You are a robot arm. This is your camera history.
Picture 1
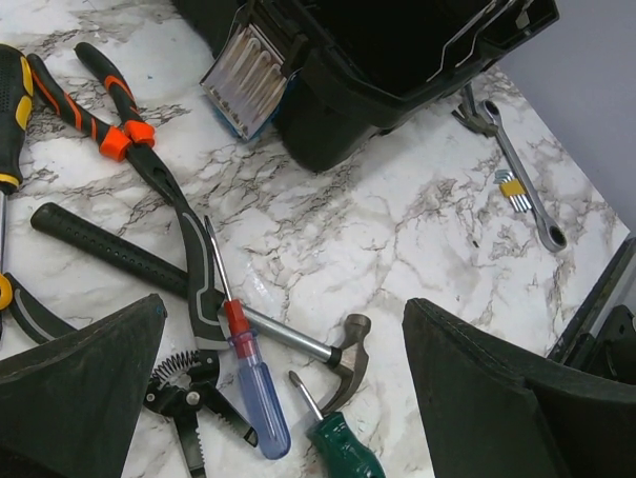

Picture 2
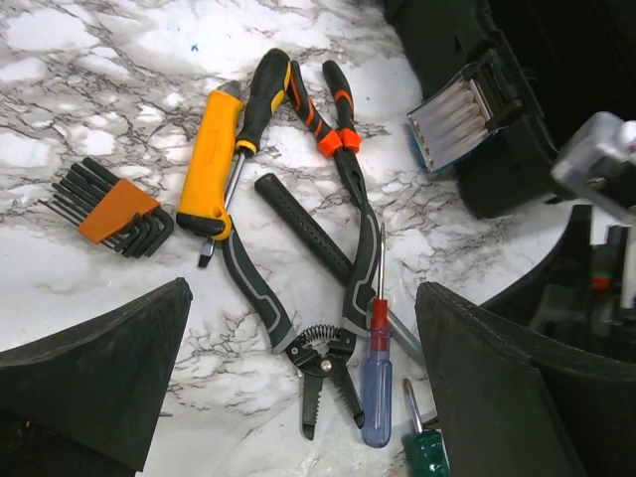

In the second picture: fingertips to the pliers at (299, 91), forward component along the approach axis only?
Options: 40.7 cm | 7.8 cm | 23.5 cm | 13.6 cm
23.5 cm
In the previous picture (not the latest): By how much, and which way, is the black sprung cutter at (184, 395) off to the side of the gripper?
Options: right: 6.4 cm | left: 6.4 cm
left: 6.4 cm
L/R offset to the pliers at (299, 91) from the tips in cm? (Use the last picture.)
Left: 1.2 cm
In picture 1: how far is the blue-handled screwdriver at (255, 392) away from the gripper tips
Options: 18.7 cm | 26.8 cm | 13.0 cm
13.0 cm
